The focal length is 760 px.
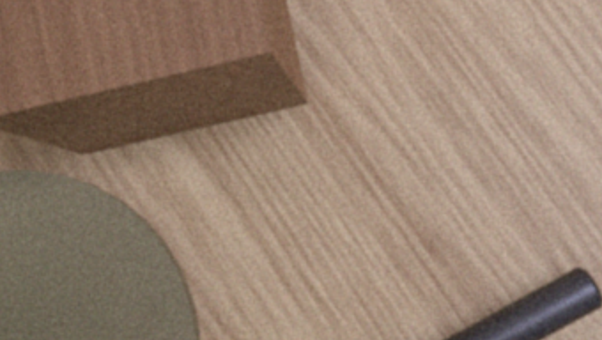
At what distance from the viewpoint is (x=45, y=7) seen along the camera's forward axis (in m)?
0.141

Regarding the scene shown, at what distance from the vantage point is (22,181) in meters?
0.183

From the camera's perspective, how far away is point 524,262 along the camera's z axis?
0.168 m

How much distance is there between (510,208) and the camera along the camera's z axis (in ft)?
0.557

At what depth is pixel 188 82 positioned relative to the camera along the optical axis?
0.143 metres

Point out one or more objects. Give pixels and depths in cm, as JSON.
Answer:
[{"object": "block", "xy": [117, 13], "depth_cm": 13.9}]

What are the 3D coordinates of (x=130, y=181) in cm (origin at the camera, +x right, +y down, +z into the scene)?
(-4.0, 0.3, 18.4)

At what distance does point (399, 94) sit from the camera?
0.579 feet

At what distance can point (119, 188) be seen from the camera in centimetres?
18.4

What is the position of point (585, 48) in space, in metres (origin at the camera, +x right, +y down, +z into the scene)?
(0.065, -0.028, 0.171)

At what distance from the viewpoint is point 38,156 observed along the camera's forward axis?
188 millimetres
